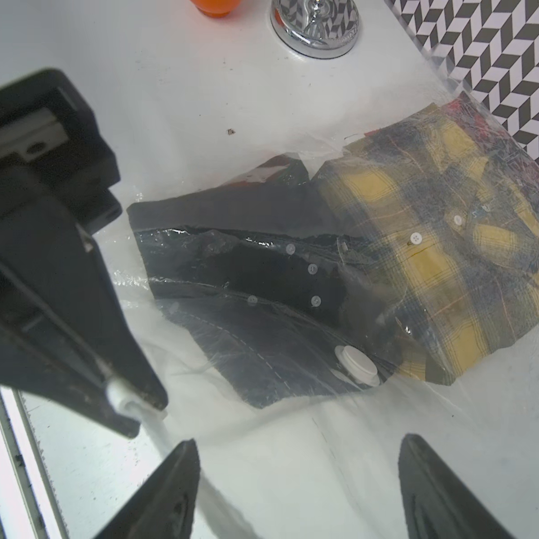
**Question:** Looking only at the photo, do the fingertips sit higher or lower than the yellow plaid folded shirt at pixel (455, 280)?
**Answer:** Lower

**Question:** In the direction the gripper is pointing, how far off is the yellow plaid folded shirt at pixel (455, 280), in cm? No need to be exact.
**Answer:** 24 centimetres

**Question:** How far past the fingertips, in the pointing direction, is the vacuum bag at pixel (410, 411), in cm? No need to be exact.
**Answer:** 20 centimetres

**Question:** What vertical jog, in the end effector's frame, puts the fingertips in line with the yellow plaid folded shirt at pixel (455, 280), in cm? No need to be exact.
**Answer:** Down: 7 centimetres

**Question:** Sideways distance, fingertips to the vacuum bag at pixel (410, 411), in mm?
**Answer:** Right: 172 millimetres

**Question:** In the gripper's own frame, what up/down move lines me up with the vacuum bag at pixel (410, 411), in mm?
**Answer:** Down: 212 millimetres

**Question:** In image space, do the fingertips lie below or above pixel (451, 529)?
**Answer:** Above

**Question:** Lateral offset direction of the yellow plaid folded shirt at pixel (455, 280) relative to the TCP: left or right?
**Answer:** Right

